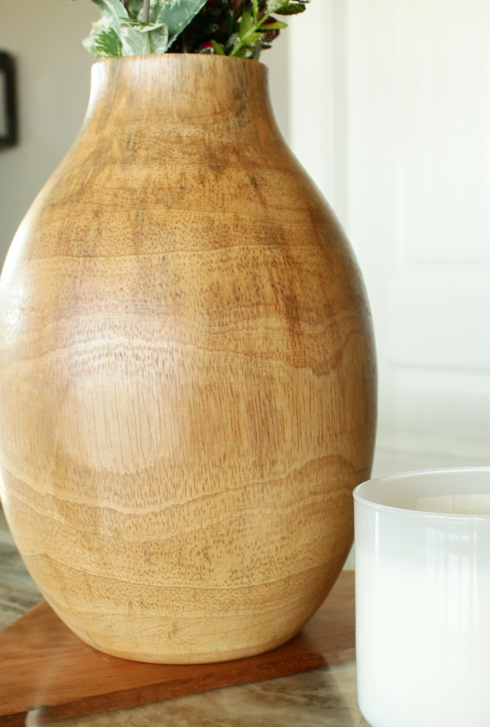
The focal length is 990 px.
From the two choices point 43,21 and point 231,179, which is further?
point 43,21

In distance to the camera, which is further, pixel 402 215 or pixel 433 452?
pixel 402 215

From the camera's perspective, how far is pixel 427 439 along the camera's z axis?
3.66 feet

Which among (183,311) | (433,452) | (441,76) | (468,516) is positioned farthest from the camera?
(441,76)

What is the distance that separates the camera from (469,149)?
264 centimetres

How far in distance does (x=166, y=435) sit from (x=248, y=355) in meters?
0.05

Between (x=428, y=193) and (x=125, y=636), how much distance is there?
2.43 m

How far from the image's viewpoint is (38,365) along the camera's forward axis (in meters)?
0.44

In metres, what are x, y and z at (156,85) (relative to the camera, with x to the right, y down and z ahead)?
(-0.04, -0.13, 0.46)

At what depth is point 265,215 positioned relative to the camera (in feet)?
1.45

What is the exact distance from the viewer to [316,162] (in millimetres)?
2925

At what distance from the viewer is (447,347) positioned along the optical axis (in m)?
2.75

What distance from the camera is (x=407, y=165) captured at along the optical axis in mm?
2788

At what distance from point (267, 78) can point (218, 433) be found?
187mm

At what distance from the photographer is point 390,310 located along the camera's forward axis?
9.44ft

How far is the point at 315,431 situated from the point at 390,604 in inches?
3.7

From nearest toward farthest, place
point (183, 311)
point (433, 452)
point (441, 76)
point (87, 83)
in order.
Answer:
point (183, 311)
point (433, 452)
point (441, 76)
point (87, 83)

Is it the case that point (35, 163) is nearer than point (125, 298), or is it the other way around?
point (125, 298)

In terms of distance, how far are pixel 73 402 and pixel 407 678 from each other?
18cm

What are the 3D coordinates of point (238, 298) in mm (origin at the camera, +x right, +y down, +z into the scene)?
(-3, -28, 421)

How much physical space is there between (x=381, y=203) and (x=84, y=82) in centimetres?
105

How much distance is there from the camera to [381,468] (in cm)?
95

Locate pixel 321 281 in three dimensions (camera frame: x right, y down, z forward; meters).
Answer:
(0.03, -0.04, 0.45)
